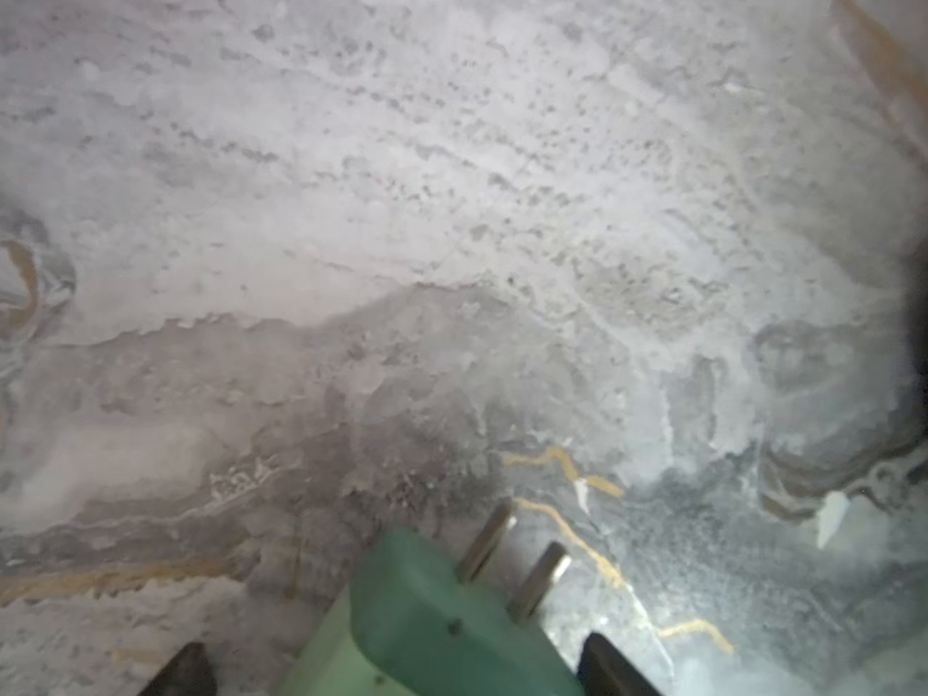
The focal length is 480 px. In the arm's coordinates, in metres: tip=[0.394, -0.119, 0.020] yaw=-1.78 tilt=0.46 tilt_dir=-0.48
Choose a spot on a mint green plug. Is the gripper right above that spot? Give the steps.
Mint green plug: at (411, 683)
Spot straight below the gripper: (396, 654)
Offset right in the image: about 0.000 m
Offset up in the image: about 0.008 m, ignoring height (the point only appears below the landing spot because of the viewpoint)
Image right, in the arm's axes = (cos(yaw), sin(yaw)) = (cos(-1.78), sin(-1.78)) = (-0.208, -0.978)
Image up, in the arm's axes = (-sin(yaw), cos(yaw)) = (0.978, -0.208)
Move = offset right * image right + offset up * image up = 0.000 * (-0.208, -0.978) + 0.008 * (0.978, -0.208) = (0.008, -0.002) m
Target = tip + move = (0.394, -0.119) + (0.008, -0.002) = (0.402, -0.121) m
Distance to move = sqrt(0.008^2 + (-0.002)^2) = 0.008 m
Lined up (within 0.02 m)? 0.008 < 0.02, so yes
